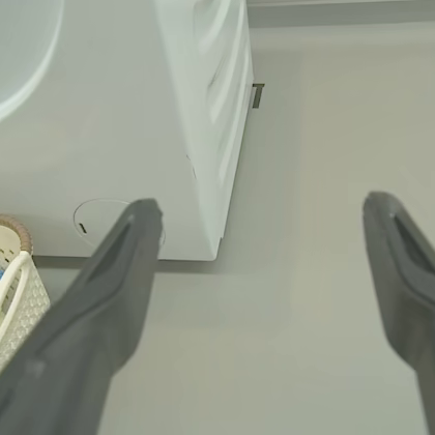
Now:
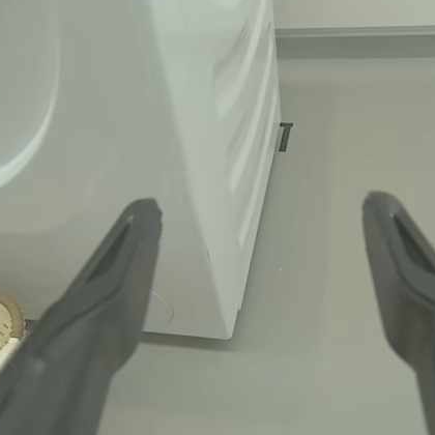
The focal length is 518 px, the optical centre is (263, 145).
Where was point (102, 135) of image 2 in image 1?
[100, 61]
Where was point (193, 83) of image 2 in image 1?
[178, 16]
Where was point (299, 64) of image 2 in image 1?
[269, 32]
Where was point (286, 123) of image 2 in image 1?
[258, 84]
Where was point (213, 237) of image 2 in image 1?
[198, 160]
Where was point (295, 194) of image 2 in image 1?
[269, 143]
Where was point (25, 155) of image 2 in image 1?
[30, 86]
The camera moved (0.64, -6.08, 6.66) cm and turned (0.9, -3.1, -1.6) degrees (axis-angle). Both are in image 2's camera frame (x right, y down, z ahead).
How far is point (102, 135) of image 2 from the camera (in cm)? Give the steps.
Same point in image 1: (100, 61)
Lens distortion: small
Corrected for the turn = (100, 61) rotated by (-0.9, 3.1, 1.6) degrees = (133, 66)
Shift in y = 66 − 135 = -69 px
Pixels from centre = 66 − 145 = -79 px
Depth = (focal length × move down − pixels from centre × move ahead) ÷ shift = (518 × (-6.08) − (-79) × 6.66) ÷ (-69) = (-3149.44 − (-526.14)) ÷ (-69) = -2623.3 ÷ (-69) = 38.0 cm
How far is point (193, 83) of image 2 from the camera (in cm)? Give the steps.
Same point in image 1: (178, 16)
Lens distortion: small
Corrected for the turn = (178, 16) rotated by (-0.9, 3.1, 1.6) degrees = (210, 24)
Shift in y = 24 − 83 = -59 px
Pixels from centre = 24 − 145 = -121 px
Depth = (focal length × move down − pixels from centre × move ahead) ÷ shift = (518 × (-6.08) − (-121) × 6.66) ÷ (-59) = (-3149.44 − (-805.86)) ÷ (-59) = -2343.58 ÷ (-59) = 39.7 cm
